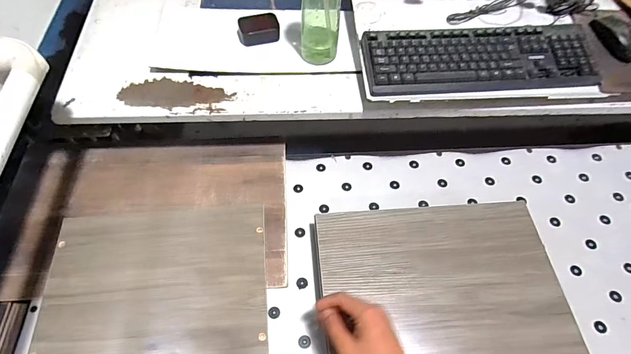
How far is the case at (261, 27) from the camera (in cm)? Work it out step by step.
Edges: (238, 29), (279, 29)
Physical size ≈ 8.4 cm
Apparent size = 279 - 238 = 41 px
Focal length ≈ 340 px
Distance from the camera = focal length * physical size / apparent size = 340 * 8.4 / 41 = 69.7 cm
